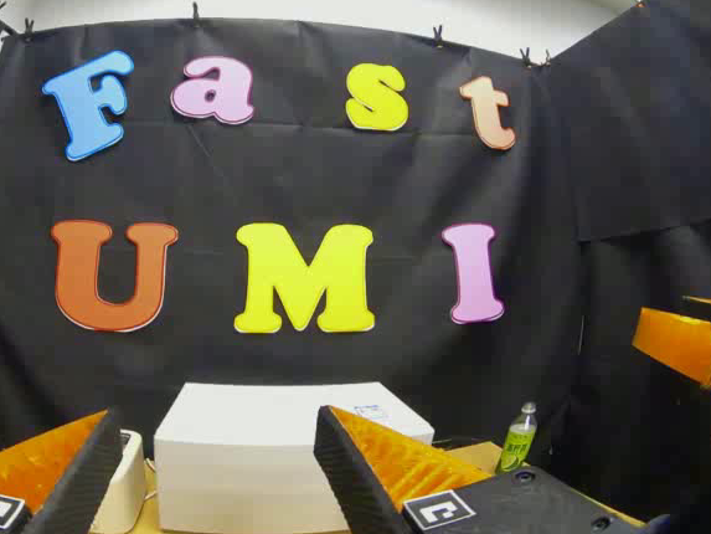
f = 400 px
Prompt: Along the viewing direction, how far away is the microwave at pixel x=247, y=465?
a) 0.45 meters b) 0.97 meters
Response: a

Prompt: Estimate the distance between the camera and pixel x=261, y=355.
a) 0.48 meters b) 0.90 meters
Response: b

Prompt: Compute the depth difference, pixel x=463, y=5 minus the green bottle at pixel x=518, y=437.
a) 0.07 meters b) 0.15 meters c) 0.32 meters d) 0.67 meters
Response: d

